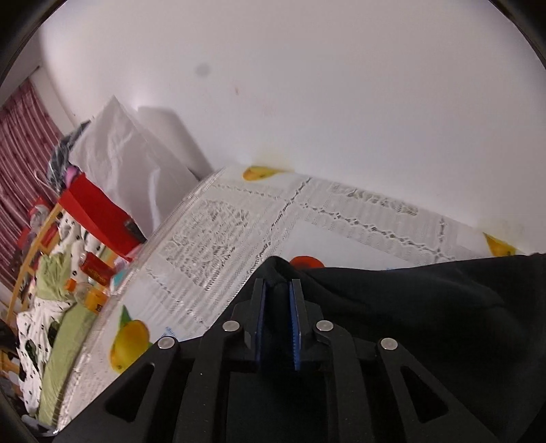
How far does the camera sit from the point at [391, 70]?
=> That's 7.2 centimeters.
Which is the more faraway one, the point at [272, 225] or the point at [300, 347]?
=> Farther: the point at [272, 225]
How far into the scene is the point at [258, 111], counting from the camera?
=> Approximately 15.4 centimeters.
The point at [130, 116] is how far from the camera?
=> The camera is 21.8 centimeters from the point at [130, 116].
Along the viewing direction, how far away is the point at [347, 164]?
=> Somewhere near 14.9 centimeters.
